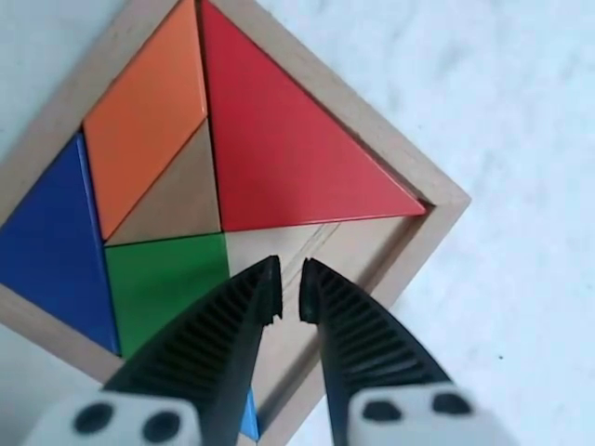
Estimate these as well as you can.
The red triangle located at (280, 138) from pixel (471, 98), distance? Somewhere around 7.3 centimetres.
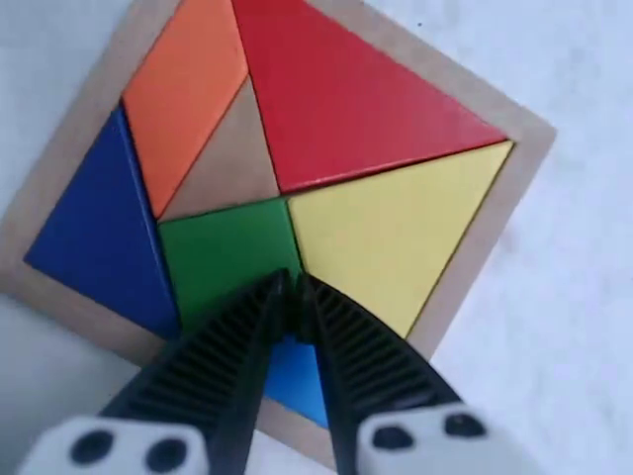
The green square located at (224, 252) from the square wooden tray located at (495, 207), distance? Somewhere around 8.0 centimetres.
